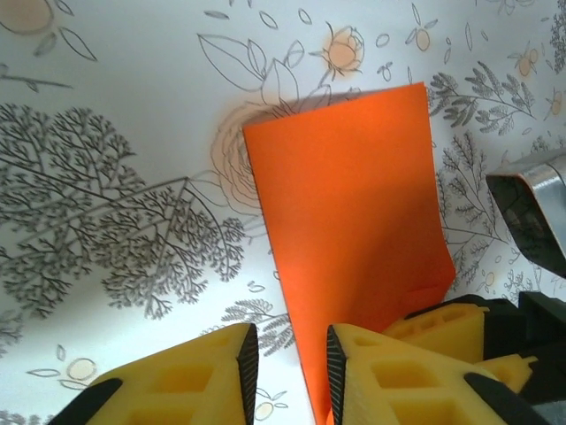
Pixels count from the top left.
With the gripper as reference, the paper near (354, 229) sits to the right.
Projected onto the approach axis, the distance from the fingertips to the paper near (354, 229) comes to 6 centimetres.
